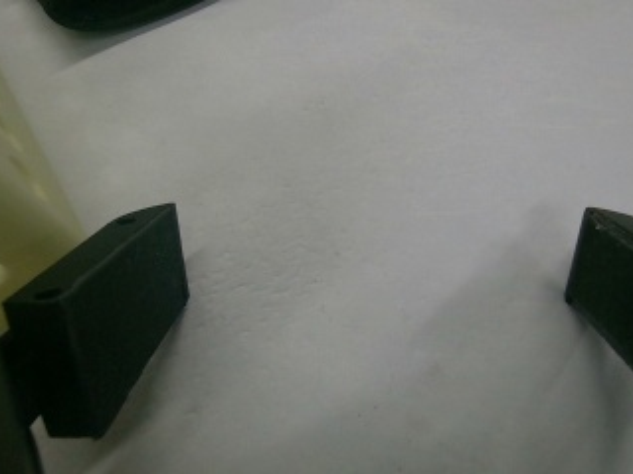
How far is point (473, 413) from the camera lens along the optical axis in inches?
3.36

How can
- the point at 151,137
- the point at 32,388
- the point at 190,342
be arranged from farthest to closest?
1. the point at 151,137
2. the point at 190,342
3. the point at 32,388

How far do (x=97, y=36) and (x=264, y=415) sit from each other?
12.4cm

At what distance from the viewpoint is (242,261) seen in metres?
0.10

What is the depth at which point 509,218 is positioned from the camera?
10.4 cm

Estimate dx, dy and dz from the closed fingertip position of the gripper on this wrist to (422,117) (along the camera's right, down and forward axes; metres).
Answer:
(0.016, -0.029, 0.011)

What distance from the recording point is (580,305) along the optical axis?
0.284ft

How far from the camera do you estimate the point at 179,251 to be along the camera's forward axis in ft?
0.29

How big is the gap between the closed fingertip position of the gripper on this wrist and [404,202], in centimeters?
1.0

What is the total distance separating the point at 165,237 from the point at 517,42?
0.391ft

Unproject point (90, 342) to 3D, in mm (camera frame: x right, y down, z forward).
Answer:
(-32, 15, 64)

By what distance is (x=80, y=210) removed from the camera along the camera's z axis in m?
0.11

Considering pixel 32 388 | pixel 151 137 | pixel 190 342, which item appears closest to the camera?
pixel 32 388

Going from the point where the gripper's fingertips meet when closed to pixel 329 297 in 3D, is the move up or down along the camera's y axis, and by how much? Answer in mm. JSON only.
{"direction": "down", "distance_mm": 18}

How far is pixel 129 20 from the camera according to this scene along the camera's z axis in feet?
0.46

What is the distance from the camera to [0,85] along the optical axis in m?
0.12

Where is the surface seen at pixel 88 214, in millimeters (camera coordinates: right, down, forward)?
(-57, -6, 111)

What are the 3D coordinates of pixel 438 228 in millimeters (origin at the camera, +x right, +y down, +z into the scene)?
(30, -2, 104)

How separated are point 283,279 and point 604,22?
132 millimetres

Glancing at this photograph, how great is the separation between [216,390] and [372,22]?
0.381ft

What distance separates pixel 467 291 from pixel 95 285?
7.4 centimetres

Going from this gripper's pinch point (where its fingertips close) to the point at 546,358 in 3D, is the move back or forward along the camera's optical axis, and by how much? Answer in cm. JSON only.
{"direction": "back", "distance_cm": 1.8}

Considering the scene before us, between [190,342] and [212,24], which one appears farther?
[212,24]

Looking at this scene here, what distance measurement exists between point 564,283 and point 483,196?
0.093 ft

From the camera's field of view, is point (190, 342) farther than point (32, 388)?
Yes

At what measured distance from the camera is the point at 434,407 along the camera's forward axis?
8.6cm

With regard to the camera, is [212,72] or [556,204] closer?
[556,204]
